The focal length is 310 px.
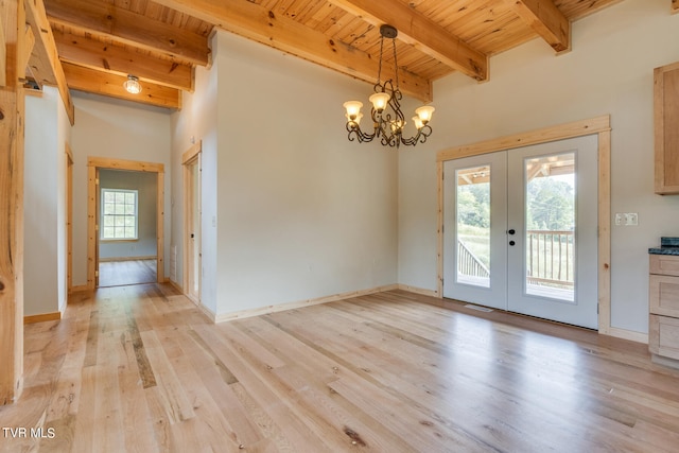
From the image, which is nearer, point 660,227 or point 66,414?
point 66,414

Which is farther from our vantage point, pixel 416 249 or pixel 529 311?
pixel 416 249

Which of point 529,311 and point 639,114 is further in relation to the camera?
point 529,311

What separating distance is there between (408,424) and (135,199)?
10326mm

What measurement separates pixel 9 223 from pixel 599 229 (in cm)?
481

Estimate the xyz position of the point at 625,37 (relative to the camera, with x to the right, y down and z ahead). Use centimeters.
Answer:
(274, -181, 302)

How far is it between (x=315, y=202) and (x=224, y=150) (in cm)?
134

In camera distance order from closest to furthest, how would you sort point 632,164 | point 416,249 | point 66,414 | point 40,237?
point 66,414 < point 632,164 < point 40,237 < point 416,249

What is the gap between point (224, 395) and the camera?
2.05 meters

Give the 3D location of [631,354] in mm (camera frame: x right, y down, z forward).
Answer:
(2456, 1079, 2645)

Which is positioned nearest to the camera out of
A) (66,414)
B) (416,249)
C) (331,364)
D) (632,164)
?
(66,414)

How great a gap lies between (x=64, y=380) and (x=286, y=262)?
2304mm

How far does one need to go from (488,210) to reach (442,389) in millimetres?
2675

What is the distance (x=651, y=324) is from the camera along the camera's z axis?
2486 millimetres

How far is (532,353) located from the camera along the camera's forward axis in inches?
106

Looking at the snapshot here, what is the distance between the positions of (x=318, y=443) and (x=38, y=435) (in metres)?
1.48

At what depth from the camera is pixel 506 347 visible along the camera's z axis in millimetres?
2830

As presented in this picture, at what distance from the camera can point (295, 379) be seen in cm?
227

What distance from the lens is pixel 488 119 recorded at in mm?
4070

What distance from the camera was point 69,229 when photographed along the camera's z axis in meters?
4.96

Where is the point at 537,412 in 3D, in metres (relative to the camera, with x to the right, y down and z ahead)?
(1.17, 1.10, 1.86)

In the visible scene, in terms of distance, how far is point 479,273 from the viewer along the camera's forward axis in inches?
166

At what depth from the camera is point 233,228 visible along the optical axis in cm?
362
